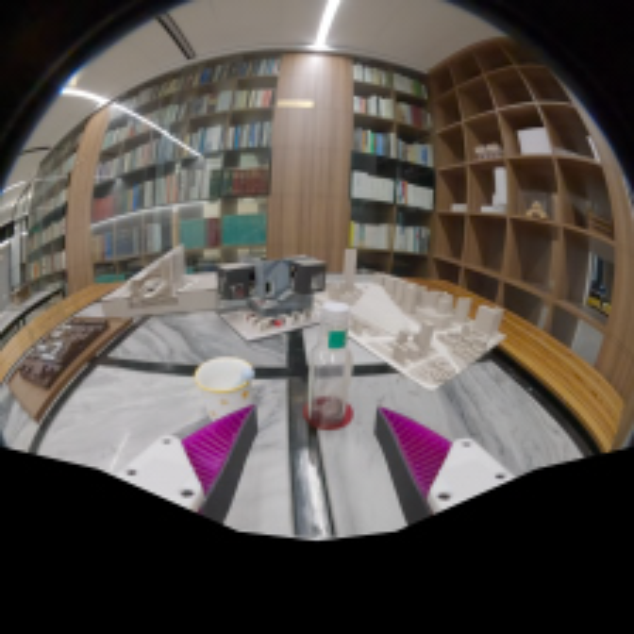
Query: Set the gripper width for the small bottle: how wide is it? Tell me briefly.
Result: Something like 2.2 inches.
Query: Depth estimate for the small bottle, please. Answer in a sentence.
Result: It's about 13.5 inches away.
